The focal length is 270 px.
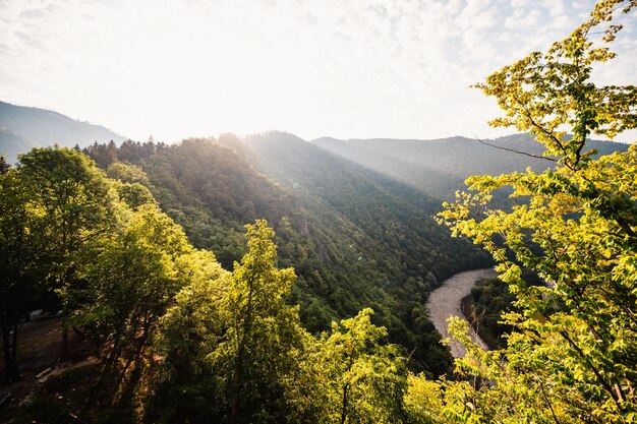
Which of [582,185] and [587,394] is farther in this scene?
[587,394]

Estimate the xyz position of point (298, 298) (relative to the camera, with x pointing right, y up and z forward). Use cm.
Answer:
(-364, -1586, 4975)

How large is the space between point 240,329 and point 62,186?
61.5 ft

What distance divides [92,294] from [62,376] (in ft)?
21.7

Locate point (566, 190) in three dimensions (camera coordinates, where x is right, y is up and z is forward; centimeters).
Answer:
(608, 52, 666)

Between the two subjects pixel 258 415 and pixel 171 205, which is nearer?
pixel 258 415

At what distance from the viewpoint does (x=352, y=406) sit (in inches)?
498

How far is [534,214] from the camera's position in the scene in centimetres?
842

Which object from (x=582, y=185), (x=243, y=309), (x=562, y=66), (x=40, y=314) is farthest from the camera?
(x=40, y=314)

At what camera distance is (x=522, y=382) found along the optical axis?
30.5 feet

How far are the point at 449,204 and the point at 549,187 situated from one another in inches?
129

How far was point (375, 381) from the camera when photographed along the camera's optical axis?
1114cm

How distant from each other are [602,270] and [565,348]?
3850 mm

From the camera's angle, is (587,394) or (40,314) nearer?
(587,394)

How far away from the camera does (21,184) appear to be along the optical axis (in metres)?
18.7

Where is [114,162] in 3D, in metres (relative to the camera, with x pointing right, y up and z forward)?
(-50.85, 12.43, 67.62)

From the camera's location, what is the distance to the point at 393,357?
13.8m

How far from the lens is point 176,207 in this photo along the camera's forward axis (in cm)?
6147

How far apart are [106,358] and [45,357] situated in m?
5.31

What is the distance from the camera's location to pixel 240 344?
1308 centimetres

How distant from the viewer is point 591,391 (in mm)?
7094

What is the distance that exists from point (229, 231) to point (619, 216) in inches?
2400

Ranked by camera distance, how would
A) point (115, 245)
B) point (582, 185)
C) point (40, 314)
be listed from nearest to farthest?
point (582, 185), point (115, 245), point (40, 314)
